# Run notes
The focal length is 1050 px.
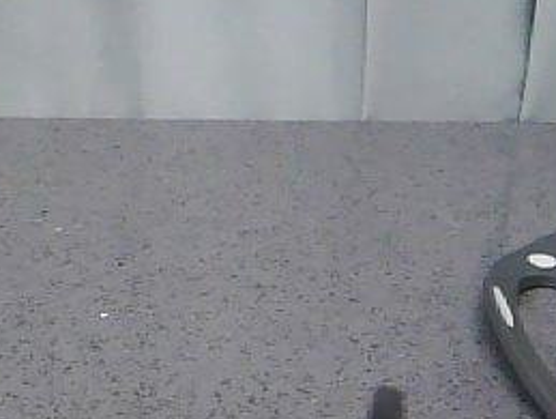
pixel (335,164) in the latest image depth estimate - 0.701 meters.
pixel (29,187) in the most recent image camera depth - 0.662 meters.
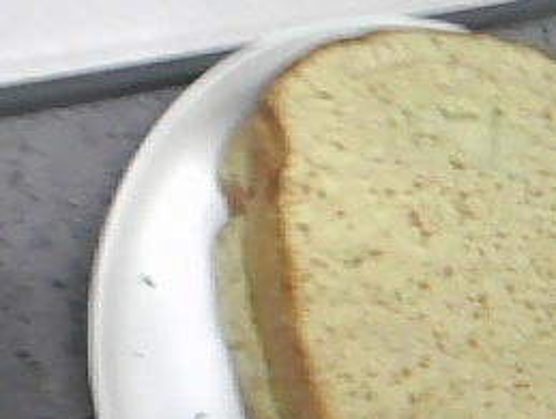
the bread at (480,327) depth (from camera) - 0.232 meters.
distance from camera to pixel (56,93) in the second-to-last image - 0.771 meters.
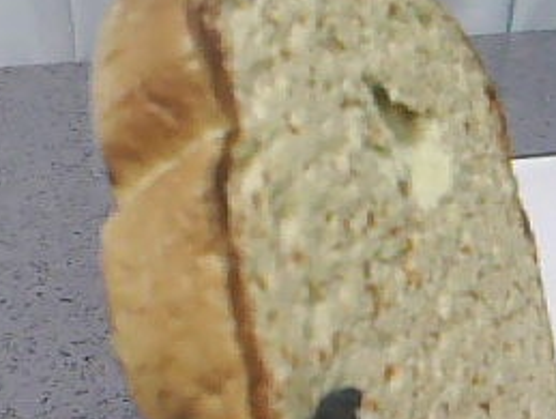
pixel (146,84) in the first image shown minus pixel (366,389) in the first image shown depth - 0.306 meters.
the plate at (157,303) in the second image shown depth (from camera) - 0.244 meters.
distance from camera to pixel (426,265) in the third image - 0.150 meters.
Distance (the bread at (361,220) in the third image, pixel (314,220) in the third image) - 0.012 meters.
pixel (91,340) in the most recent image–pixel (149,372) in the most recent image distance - 0.339 meters.
